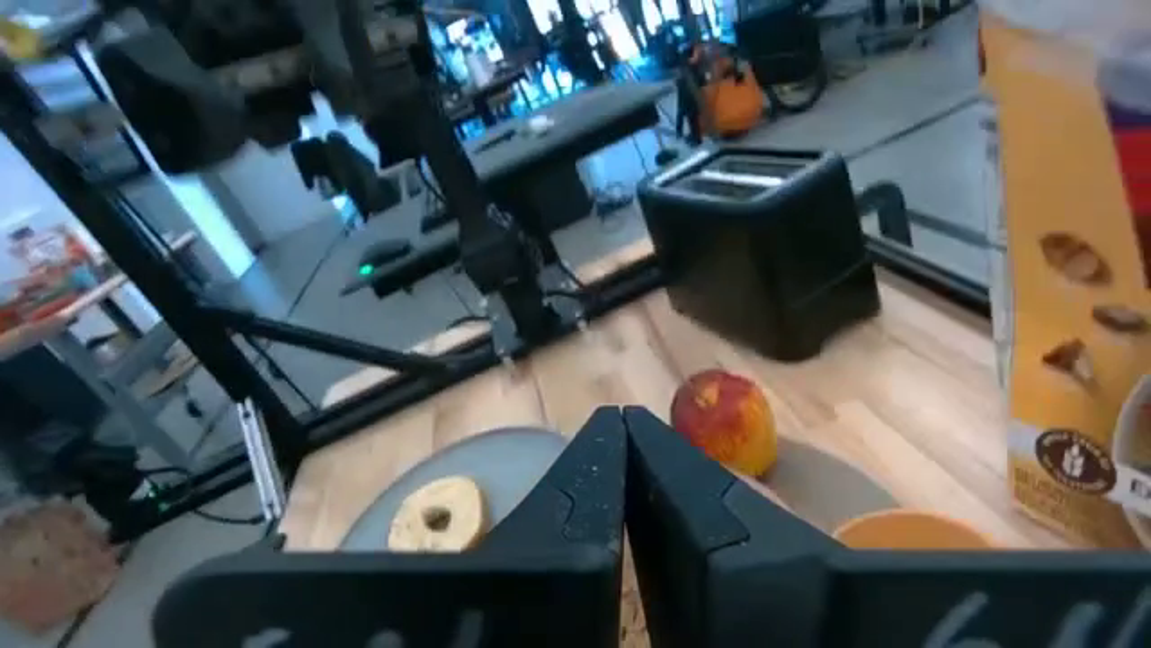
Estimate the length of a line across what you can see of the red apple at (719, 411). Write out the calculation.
True size ≈ 8.0 cm
Edges: (680, 387), (776, 447)
Size in the image = √((776 - 680)² + (447 - 387)²) = 113 px
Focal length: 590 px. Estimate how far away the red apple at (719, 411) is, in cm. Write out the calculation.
Distance from the camera = focal length · true size / size in the image = 590 · 8.0 / 113 = 41.8 cm
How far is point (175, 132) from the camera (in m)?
0.245
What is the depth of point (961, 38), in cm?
398.3
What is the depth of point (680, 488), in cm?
7.3
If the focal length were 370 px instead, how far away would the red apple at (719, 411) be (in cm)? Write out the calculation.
Distance from the camera = focal length · true size / size in the image = 370 · 8.0 / 113 = 26.2 cm
